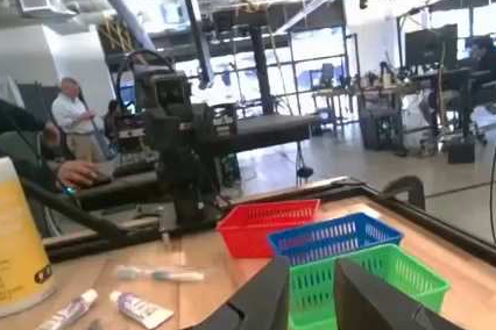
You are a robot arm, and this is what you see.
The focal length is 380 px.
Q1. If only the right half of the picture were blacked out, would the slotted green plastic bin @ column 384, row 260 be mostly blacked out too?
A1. Yes.

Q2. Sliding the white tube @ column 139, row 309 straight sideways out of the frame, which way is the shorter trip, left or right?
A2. Left.

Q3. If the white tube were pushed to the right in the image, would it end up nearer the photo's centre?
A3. Yes.

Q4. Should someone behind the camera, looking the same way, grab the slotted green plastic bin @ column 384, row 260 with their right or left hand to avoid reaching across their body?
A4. Right.

